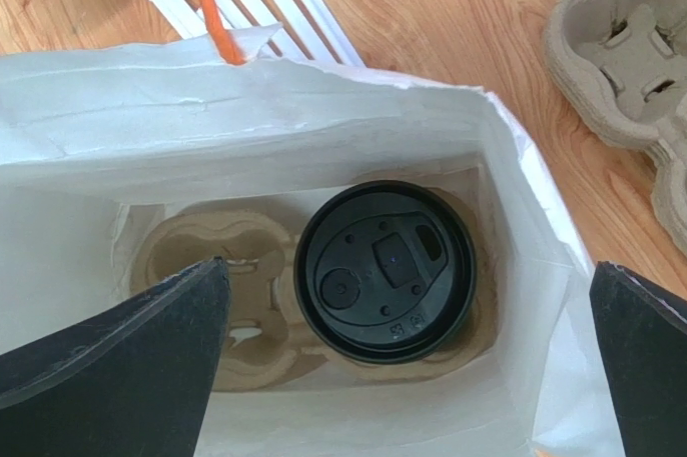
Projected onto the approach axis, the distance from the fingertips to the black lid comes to 86 mm.
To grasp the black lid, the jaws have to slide left.
